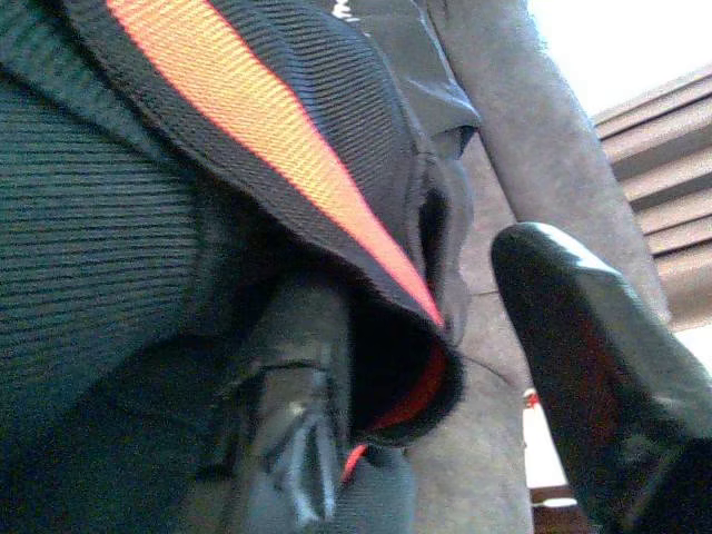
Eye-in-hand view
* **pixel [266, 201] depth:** 7.0 centimeters
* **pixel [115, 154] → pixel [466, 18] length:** 90.0 centimeters
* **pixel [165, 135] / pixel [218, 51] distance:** 1.7 centimeters
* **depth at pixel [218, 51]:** 7.0 centimeters
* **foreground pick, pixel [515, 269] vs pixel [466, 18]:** pixel [515, 269]
